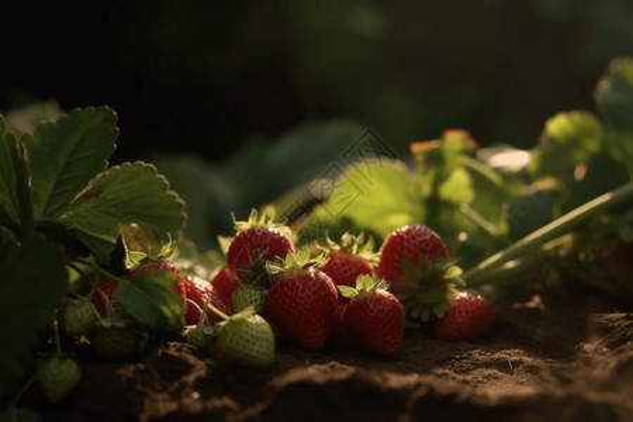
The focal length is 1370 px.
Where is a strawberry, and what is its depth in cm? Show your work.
Pixel: (301, 301)
Endpoints: (291, 253), (312, 349)
Span in pixels = √((312 - 291)² + (349 - 253)²) = 98 px
Actual span ≈ 4.1 cm
Depth = focal length × actual span / span in pixels = 1370 × 4.1 / 98 = 57.3 cm
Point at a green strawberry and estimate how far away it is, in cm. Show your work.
Pixel: (246, 339)
Endpoints: (211, 307), (273, 360)
Span in pixels = √((273 - 211)² + (360 - 307)²) = 82 px
Actual span ≈ 3.2 cm
Depth = focal length × actual span / span in pixels = 1370 × 3.2 / 82 = 53.5 cm
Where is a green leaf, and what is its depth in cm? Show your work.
Pixel: (125, 207)
Endpoints: (62, 218), (177, 196)
Span in pixels = √((177 - 62)² + (218 - 196)²) = 117 px
Actual span ≈ 5.1 cm
Depth = focal length × actual span / span in pixels = 1370 × 5.1 / 117 = 59.7 cm
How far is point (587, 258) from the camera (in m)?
0.714
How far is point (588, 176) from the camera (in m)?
0.781
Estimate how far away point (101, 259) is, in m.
0.555
